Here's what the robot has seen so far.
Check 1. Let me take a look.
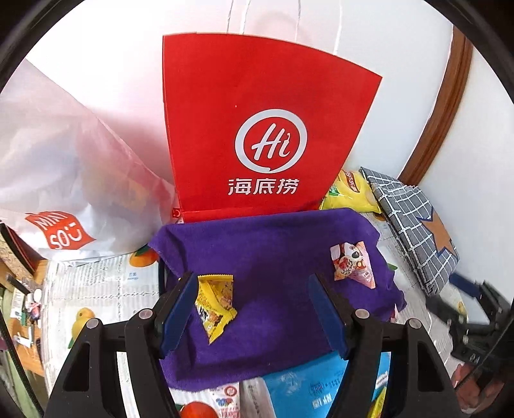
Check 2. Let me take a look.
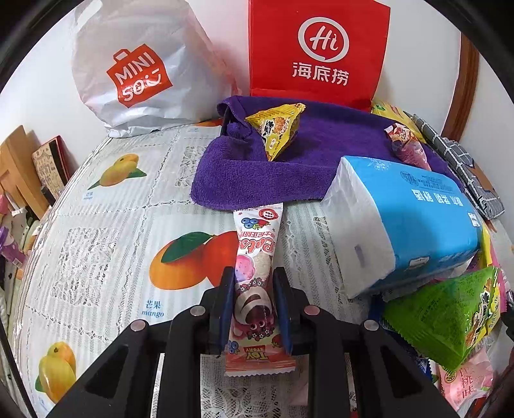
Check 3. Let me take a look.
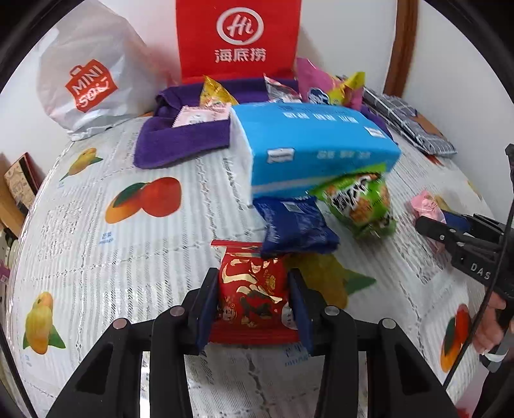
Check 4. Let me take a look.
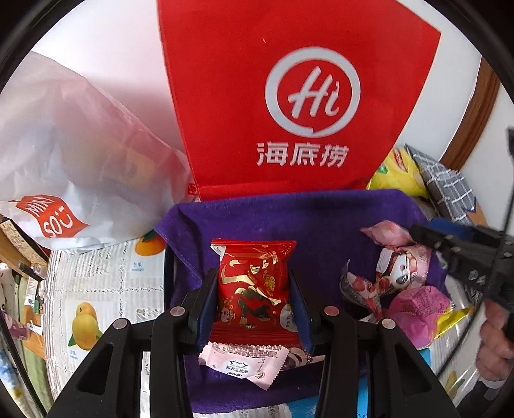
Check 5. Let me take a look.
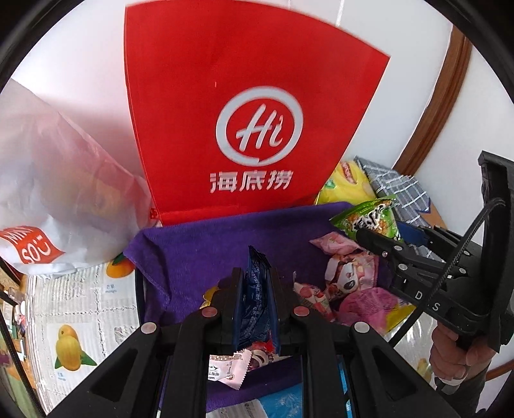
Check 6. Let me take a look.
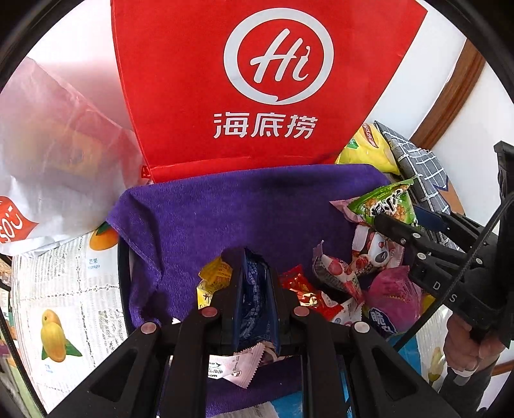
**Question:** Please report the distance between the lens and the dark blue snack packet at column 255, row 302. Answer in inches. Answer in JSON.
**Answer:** {"result_in": 4.4}

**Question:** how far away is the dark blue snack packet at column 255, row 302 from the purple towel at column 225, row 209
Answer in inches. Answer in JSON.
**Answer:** {"result_in": 4.7}

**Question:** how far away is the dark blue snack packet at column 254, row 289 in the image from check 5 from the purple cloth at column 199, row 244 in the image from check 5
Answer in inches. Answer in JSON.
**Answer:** {"result_in": 6.0}

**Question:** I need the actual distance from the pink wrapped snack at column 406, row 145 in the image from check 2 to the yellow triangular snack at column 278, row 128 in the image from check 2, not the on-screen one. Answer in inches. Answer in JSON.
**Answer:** {"result_in": 7.6}

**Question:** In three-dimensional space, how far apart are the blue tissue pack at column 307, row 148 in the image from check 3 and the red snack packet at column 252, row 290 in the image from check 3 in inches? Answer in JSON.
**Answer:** {"result_in": 3.9}

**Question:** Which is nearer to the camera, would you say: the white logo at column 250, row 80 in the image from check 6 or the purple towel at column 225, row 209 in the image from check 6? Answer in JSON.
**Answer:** {"result": "white logo"}

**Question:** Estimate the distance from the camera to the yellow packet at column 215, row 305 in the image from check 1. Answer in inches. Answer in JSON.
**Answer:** {"result_in": 7.5}

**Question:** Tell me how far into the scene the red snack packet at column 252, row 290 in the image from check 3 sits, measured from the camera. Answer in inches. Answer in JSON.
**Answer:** {"result_in": 3.8}

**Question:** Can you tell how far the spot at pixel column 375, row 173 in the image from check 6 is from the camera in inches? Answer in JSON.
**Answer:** {"result_in": 9.6}

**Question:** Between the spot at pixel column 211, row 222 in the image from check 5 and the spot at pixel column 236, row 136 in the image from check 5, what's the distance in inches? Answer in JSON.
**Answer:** {"result_in": 4.5}

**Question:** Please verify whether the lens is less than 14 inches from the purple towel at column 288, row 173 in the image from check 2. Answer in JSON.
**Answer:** {"result": true}

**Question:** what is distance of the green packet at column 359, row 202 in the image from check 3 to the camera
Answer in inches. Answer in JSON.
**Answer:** {"result_in": 4.9}

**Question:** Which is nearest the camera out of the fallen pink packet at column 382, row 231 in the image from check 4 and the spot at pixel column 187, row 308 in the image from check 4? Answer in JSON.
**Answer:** {"result": "spot at pixel column 187, row 308 in the image from check 4"}

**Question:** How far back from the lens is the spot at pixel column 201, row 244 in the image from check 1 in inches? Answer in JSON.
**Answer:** {"result_in": 11.0}

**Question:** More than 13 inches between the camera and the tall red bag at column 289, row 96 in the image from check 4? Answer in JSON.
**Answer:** {"result": false}

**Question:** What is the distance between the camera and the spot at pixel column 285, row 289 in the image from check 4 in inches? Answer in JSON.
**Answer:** {"result_in": 3.9}

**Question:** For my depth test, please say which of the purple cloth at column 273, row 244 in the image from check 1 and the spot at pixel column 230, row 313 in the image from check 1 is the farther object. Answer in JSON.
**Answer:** {"result": "purple cloth at column 273, row 244 in the image from check 1"}

